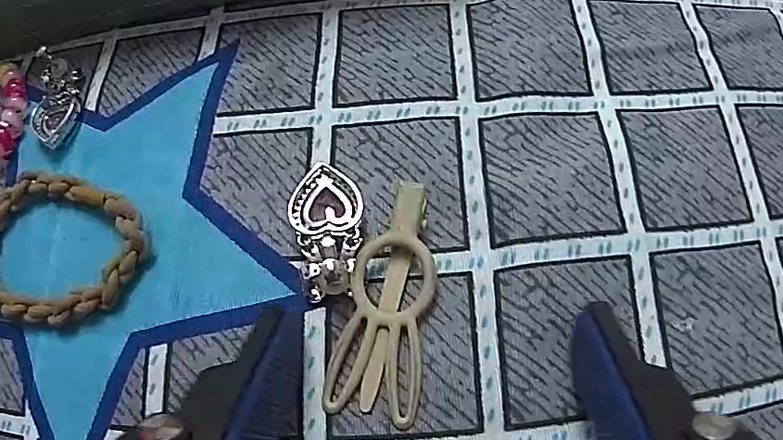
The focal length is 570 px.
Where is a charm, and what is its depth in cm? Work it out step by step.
Pixel: (322, 212)
Edge pixels: (297, 238), (361, 222)
Size in pixels = √((361 - 297)² + (238 - 222)²) = 66 px
Physical size ≈ 1.6 cm
Distance = focal length × physical size / size in pixels = 570 × 1.6 / 66 = 13.8 cm
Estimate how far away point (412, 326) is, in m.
0.12
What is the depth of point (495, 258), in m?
0.13
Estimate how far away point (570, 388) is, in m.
0.12
